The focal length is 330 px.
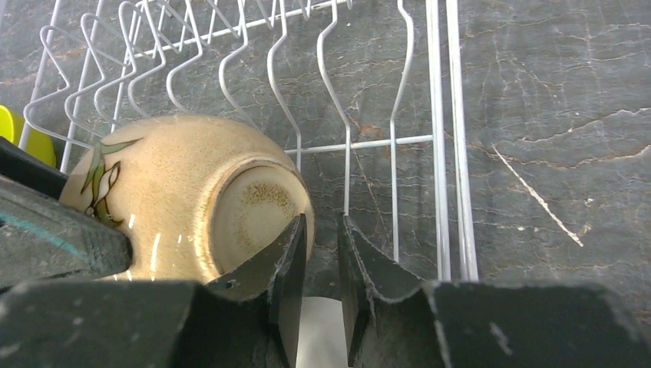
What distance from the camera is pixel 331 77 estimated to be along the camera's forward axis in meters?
0.247

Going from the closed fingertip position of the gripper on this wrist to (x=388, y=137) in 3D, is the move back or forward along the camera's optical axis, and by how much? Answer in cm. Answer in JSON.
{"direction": "forward", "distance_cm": 7.0}

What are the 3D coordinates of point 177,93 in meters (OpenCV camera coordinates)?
(-0.136, -0.085, 0.308)

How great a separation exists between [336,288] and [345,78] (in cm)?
14.7

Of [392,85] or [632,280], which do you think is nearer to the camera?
[632,280]

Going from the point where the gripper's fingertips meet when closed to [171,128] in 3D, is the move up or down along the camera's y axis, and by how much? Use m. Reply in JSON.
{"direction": "up", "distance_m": 0.041}

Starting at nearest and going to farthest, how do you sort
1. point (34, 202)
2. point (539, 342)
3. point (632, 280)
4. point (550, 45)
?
point (539, 342), point (34, 202), point (632, 280), point (550, 45)

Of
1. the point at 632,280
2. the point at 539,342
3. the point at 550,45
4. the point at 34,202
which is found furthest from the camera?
the point at 550,45

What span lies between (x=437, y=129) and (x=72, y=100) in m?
0.402

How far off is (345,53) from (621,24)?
0.530 feet

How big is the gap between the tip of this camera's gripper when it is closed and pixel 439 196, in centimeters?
8.7

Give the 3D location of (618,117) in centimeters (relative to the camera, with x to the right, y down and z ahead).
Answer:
(15.5, -3.5, 17.3)

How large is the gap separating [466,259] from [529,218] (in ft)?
0.131

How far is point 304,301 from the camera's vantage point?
21.4 cm

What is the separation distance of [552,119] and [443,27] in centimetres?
9.2

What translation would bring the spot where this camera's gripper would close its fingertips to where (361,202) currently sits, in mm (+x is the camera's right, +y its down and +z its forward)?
(26, -5, 68)

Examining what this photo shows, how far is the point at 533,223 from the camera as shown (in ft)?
0.582

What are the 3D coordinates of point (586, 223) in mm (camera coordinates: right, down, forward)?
(135, 20, 169)

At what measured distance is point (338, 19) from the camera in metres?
0.255

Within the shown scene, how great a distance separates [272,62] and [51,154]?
0.873ft

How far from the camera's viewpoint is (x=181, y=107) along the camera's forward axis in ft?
0.971

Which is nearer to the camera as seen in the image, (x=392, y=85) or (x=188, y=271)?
(x=188, y=271)

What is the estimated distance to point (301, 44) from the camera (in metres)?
0.264

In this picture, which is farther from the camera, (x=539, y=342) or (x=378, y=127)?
(x=378, y=127)

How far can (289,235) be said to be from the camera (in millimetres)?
114

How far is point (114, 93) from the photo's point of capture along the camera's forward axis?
0.347 metres

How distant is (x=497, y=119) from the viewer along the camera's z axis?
196 mm
